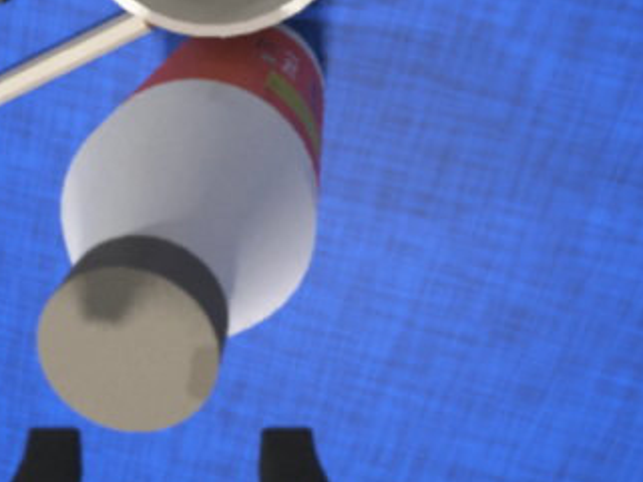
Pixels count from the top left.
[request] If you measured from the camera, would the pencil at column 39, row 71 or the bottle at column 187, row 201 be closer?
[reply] Should be the bottle.
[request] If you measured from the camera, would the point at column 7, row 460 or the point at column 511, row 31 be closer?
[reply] Should be the point at column 511, row 31.
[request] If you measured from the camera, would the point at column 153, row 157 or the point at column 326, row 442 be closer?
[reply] Should be the point at column 153, row 157.
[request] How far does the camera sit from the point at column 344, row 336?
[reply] That's 13.3 in.
